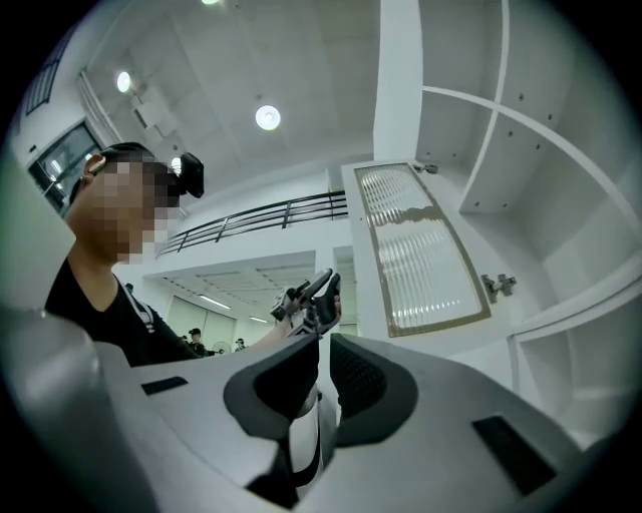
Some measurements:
Operator: Where in the image do you see the door, and how far from the camera (in metres)?
Robot: (421, 251), 0.30 metres
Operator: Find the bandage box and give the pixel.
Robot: Can't see any bandage box.
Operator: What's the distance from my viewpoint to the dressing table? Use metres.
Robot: No dressing table in this image.
Operator: How far is the surface at (257, 180) from where the picture was taken? Use metres.
Robot: 4.09
Operator: What's the range from the camera to the surface at (329, 132)? Use metres.
Robot: 3.51
